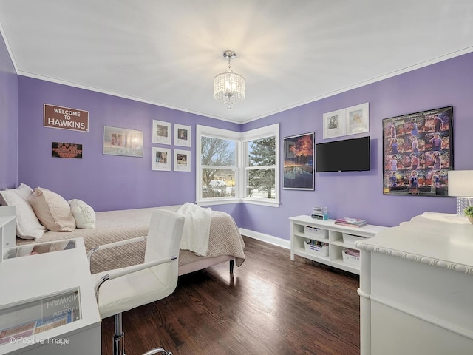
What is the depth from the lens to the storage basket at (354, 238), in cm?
274.4
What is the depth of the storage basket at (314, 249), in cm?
306.6
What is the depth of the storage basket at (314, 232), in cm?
309.2
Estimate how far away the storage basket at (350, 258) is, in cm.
271.5
